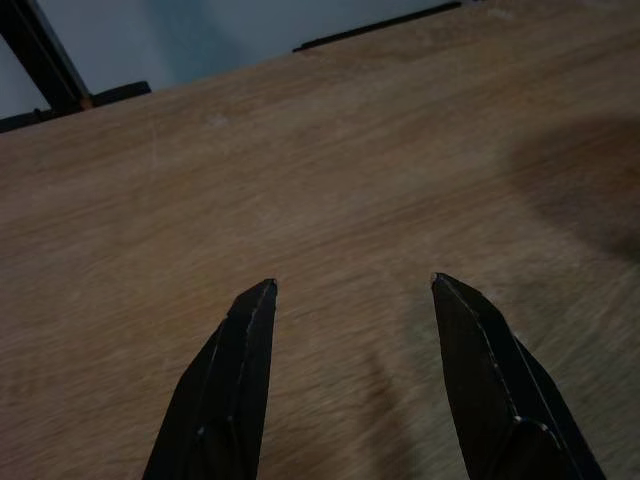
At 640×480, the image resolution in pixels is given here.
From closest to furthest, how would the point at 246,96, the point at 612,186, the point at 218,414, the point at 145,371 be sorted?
the point at 218,414
the point at 145,371
the point at 612,186
the point at 246,96

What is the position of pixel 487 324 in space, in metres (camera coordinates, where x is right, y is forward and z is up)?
(0.034, 0.083, -0.018)

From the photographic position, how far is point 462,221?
0.708 ft

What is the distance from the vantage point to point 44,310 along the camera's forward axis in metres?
0.199

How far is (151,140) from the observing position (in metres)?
0.302

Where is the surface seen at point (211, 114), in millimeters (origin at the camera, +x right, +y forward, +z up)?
(-87, 320, 96)

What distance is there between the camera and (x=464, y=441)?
0.082m

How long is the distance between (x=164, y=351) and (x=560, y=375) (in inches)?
6.46

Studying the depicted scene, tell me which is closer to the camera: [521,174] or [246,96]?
[521,174]

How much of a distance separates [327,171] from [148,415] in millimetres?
165

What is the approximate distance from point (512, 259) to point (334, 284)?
86 millimetres

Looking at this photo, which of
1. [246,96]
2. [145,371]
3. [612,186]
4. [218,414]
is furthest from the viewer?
[246,96]

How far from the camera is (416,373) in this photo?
162 millimetres

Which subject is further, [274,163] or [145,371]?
[274,163]

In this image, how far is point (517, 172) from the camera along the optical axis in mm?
239

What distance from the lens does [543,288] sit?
7.19 inches

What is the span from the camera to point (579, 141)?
0.254m

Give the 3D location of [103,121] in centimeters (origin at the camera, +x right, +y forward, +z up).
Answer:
(-17.7, 32.8, 9.3)

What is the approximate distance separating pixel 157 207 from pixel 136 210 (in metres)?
0.013

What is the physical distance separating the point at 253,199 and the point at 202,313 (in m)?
0.080

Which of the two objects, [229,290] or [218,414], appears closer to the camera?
[218,414]

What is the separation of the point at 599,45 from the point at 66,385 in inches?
17.16

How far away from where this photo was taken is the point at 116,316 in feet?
0.638
